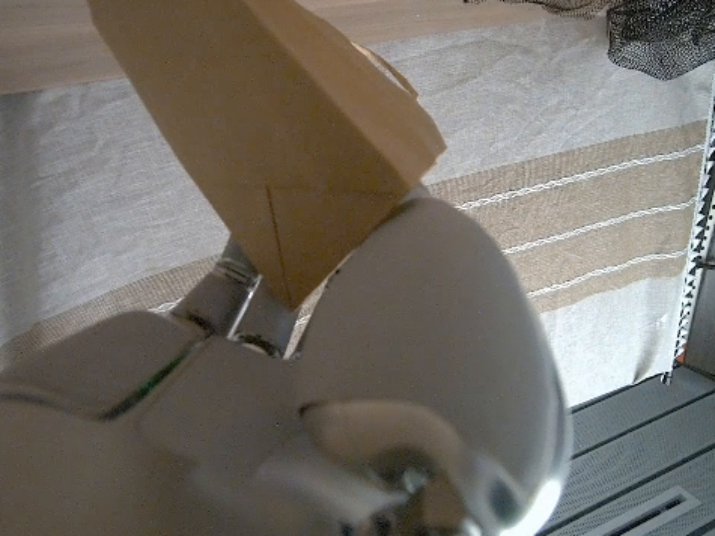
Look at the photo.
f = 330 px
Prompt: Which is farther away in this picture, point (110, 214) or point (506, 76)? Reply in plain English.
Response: In this photo, of point (110, 214) and point (506, 76), the more distant one is point (506, 76).

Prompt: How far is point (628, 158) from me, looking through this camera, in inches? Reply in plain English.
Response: The picture puts point (628, 158) at a depth of 28.1 inches.

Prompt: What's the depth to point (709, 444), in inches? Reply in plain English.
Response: The estimated depth of point (709, 444) from the camera is 57.8 inches.

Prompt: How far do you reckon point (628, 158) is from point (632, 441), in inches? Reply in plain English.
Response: The actual distance between point (628, 158) and point (632, 441) is close to 56.9 inches.

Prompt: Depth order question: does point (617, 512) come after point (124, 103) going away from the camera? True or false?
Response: true

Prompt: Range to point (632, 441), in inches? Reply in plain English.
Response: Relative to the camera, point (632, 441) sits at a depth of 60.2 inches.

